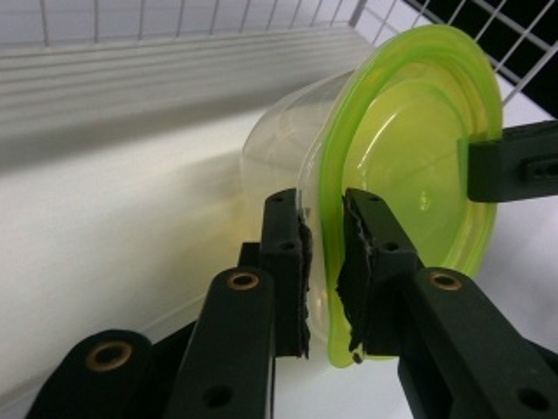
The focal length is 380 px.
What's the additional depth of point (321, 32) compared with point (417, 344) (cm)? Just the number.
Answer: 24.8
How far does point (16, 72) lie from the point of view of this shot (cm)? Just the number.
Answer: 17.9
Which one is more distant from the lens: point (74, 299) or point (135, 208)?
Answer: point (135, 208)
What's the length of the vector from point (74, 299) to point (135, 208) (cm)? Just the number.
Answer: 4.3
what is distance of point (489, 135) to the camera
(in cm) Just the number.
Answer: 15.0
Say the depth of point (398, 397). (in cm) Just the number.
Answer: 16.0
